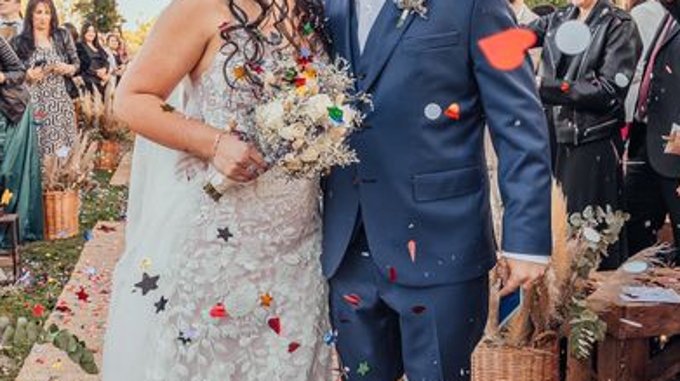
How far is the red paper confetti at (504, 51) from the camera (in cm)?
230.3
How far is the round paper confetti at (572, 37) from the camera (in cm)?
468.0
